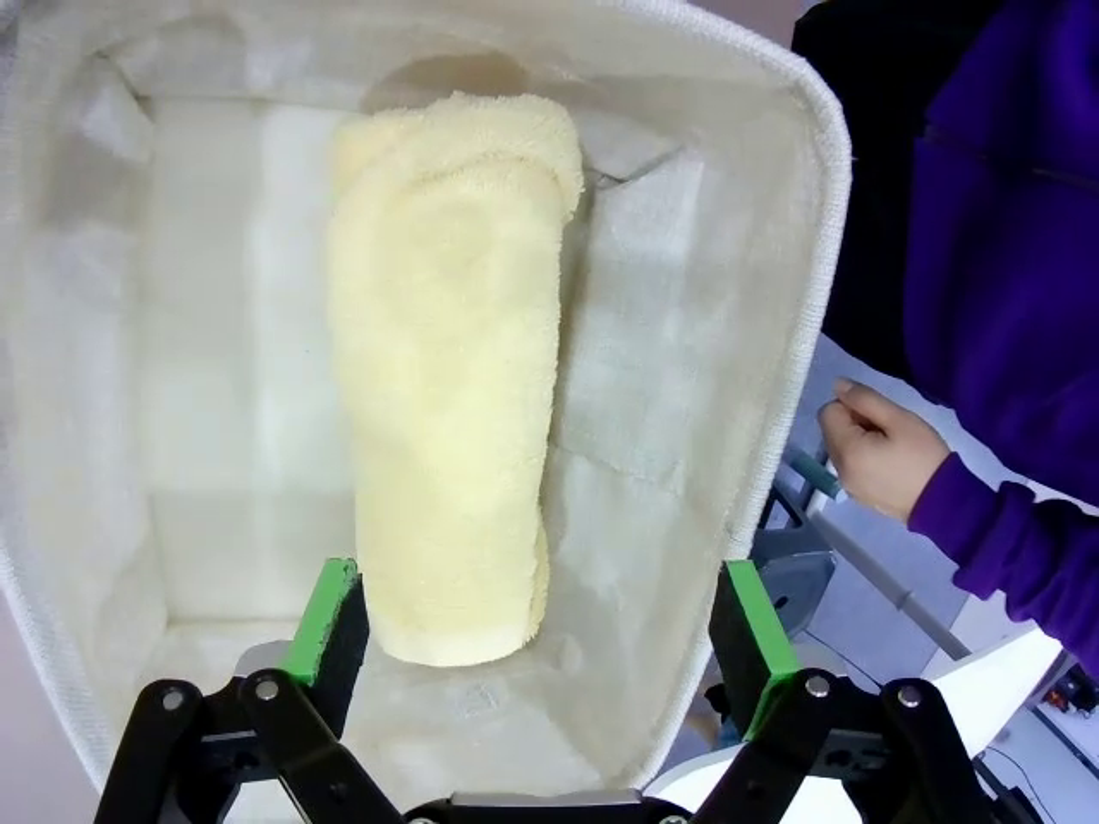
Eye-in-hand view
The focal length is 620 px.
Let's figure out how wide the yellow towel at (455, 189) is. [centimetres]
7 cm
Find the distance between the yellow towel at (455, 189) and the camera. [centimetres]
16 cm
